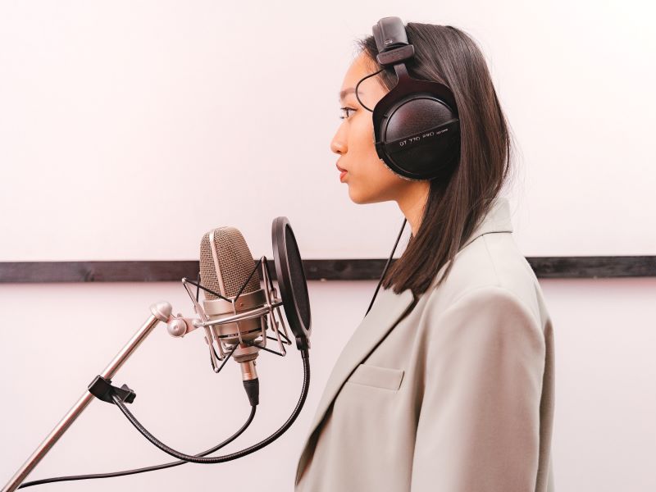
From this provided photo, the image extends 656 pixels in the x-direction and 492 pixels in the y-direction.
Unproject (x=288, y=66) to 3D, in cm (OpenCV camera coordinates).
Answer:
(-10, -45, 141)

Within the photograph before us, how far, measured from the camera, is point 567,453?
1504 mm

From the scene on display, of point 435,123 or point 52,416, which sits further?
point 52,416

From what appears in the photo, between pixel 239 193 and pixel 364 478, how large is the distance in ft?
2.81

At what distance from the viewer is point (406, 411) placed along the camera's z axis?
0.68m

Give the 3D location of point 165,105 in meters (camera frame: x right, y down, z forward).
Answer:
(-0.41, -0.35, 1.40)

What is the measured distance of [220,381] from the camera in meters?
1.47

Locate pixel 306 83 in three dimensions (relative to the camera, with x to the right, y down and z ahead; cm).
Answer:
(-5, -41, 142)

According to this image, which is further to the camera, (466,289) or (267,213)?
(267,213)

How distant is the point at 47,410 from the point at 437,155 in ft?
4.10

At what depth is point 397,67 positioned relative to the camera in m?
0.75

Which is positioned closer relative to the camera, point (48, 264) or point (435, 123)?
point (435, 123)

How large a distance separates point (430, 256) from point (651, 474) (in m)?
1.23

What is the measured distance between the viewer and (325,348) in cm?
147

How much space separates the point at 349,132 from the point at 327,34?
0.70 metres

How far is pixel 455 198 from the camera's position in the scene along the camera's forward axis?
0.76 metres

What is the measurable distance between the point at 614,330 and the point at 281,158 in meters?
0.98

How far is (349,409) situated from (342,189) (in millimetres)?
772

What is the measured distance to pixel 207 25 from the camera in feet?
4.58

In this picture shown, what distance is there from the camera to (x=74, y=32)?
54.4 inches

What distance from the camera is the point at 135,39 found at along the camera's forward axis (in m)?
1.39
